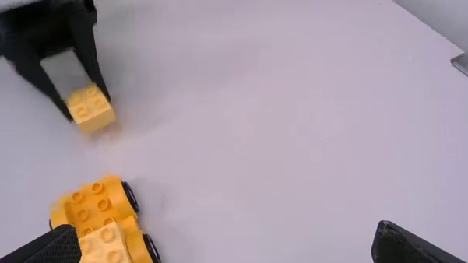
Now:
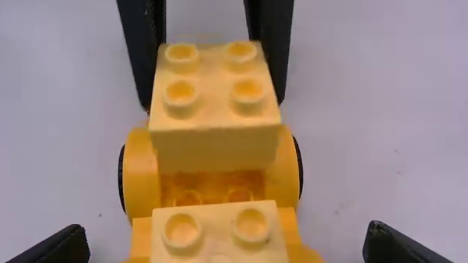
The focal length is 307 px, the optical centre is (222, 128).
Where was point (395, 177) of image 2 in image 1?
[190, 177]
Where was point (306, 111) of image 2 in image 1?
[144, 155]
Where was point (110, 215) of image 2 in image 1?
hidden
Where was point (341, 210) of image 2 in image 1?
[166, 204]
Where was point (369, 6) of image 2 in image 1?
[175, 60]
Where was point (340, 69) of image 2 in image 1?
[160, 119]
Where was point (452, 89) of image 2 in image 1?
[220, 111]
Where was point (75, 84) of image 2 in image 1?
[6, 187]
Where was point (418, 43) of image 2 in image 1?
[203, 83]
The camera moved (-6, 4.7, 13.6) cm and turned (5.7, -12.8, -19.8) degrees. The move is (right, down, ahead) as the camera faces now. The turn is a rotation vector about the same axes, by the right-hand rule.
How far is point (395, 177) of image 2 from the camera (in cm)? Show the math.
In image 1: (190, 177)
Lens distortion: small
With the camera's turn undone = (190, 177) rotated by (-5.7, 12.8, 19.8) degrees = (237, 206)
Shift in x = 237 − 395 = -158 px
Pixels from centre = 237 − 222 = 15 px
Depth = (focal length × move right − pixels from centre × move ahead) ÷ shift = (307 × (-6) − 15 × 13.6) ÷ (-158) = (-1842 − 204) ÷ (-158) = -2046 ÷ (-158) = 12.9 cm
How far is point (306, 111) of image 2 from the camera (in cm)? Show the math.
In image 1: (144, 155)
Lens distortion: small
With the camera's turn undone = (144, 155) rotated by (-5.7, 12.8, 19.8) degrees = (203, 168)
Shift in x = 203 − 306 = -103 px
Pixels from centre = 203 − 222 = -19 px
Depth = (focal length × move right − pixels from centre × move ahead) ÷ shift = (307 × (-6) − (-19) × 13.6) ÷ (-103) = (-1842 − (-258.4)) ÷ (-103) = -1583.6 ÷ (-103) = 15.4 cm
